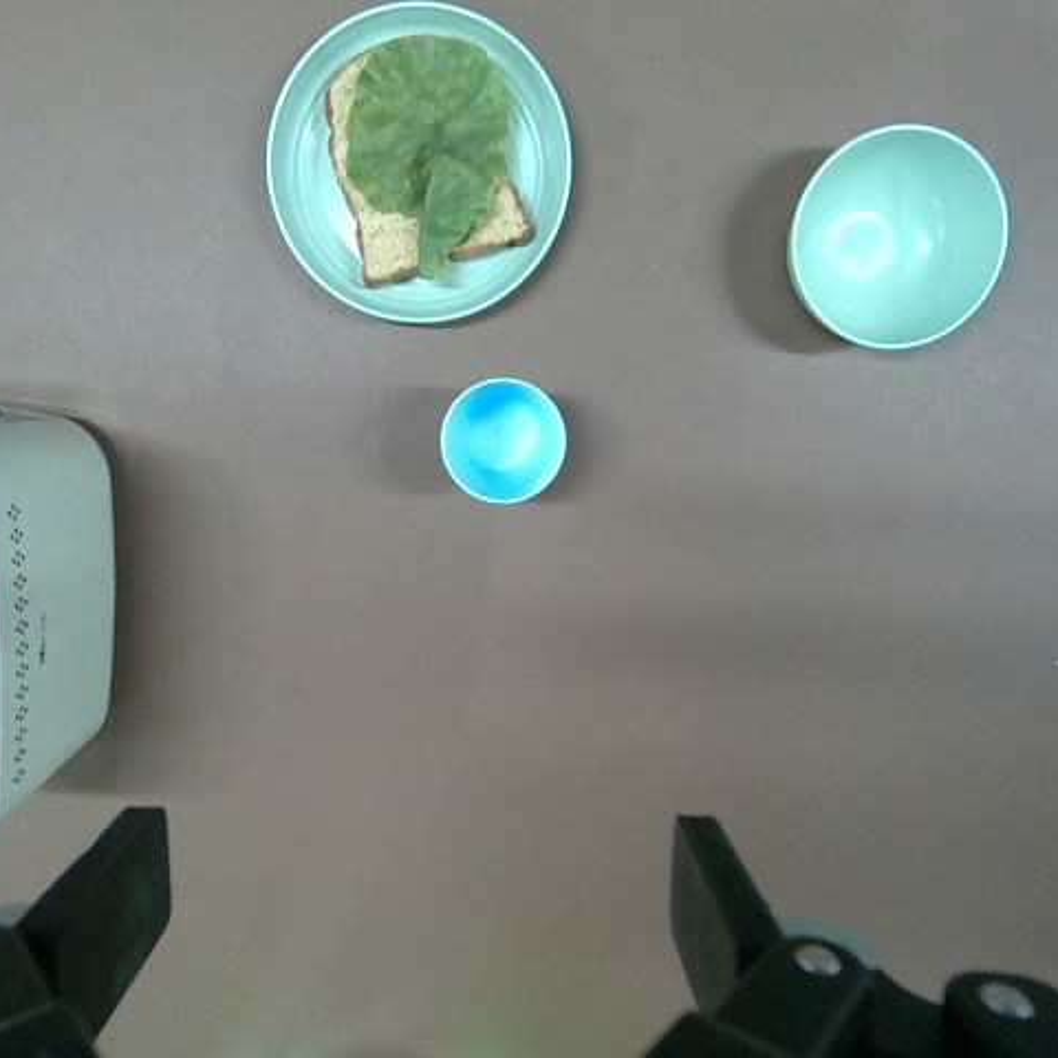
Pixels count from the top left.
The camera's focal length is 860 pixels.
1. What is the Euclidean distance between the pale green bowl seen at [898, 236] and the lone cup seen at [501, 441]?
About 29.9 cm, straight-line.
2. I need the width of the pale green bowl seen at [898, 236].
About 13.4 cm, judging by the image.
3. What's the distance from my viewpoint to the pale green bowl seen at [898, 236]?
56.8 cm from the camera.
